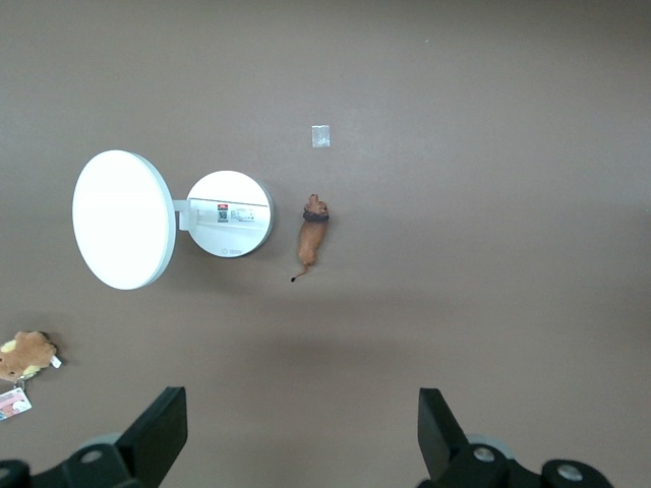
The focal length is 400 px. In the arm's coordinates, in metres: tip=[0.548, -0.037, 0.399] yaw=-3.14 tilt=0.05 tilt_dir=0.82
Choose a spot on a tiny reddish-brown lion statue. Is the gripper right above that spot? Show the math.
Tiny reddish-brown lion statue: pixel (313, 232)
Spot straight below the gripper: (331, 257)
Offset right in the picture: about -0.020 m
Offset up in the picture: about 0.041 m
Picture right, in the arm's axes = (cos(yaw), sin(yaw)) = (cos(-3.14), sin(-3.14)) = (-1.000, -0.002)
Picture up, in the arm's axes = (-sin(yaw), cos(yaw)) = (0.002, -1.000)
Move = offset right * picture right + offset up * picture up = -0.020 * (-1.000, -0.002) + 0.041 * (0.002, -1.000) = (0.020, -0.041) m
Goal = tip + move = (0.548, -0.037) + (0.020, -0.041) = (0.568, -0.078) m
Distance to move = sqrt(0.020^2 + (-0.041)^2) = 0.046 m
Lined up (within 0.02 m)? 0.046 >= 0.02, so no
